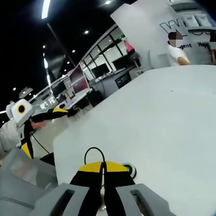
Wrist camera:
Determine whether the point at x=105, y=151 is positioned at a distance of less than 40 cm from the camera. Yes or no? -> yes
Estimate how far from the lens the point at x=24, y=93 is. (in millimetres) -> 3198 mm
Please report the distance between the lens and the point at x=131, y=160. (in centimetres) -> 19.7 cm
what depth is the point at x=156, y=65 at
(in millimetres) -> 1655 mm
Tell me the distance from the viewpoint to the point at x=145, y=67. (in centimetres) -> 211.8 cm
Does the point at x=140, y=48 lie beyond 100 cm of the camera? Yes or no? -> yes
